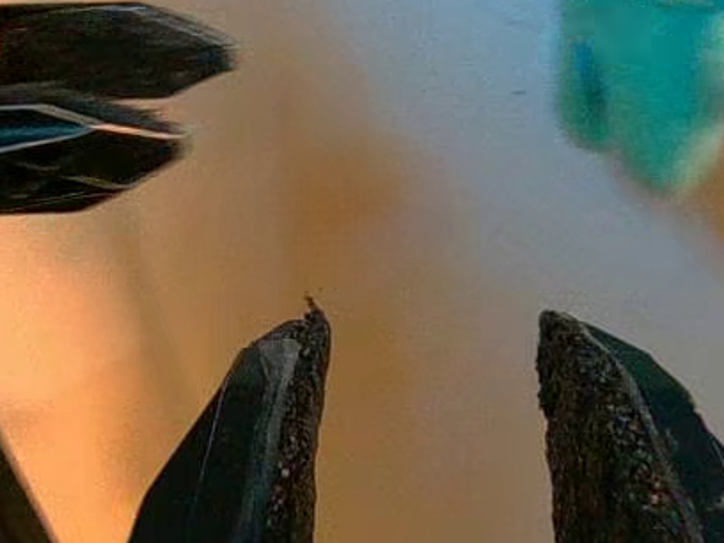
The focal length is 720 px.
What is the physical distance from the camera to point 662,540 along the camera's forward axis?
70 mm

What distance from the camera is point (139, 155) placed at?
0.490 feet

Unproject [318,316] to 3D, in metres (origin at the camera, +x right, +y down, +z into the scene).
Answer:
(-0.008, 0.008, 0.127)

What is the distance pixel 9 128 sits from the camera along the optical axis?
140 millimetres

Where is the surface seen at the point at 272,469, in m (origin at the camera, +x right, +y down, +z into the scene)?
(-0.010, 0.021, 0.077)

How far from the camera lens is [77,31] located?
0.605 ft

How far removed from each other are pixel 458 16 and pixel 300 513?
197 mm

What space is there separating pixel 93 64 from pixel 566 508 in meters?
0.161

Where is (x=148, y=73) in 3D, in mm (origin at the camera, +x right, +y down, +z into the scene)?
(-57, -53, 192)

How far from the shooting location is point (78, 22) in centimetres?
18.3

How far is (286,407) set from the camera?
0.282ft

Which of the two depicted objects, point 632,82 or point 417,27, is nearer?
point 632,82

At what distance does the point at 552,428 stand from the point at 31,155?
0.360ft

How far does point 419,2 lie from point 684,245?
0.123 m

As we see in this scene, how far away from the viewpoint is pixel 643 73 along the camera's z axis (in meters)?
0.152

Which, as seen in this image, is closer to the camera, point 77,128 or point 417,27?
point 77,128

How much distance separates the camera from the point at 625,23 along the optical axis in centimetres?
15.0

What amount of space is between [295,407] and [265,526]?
18 millimetres

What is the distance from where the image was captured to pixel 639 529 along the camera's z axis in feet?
0.241
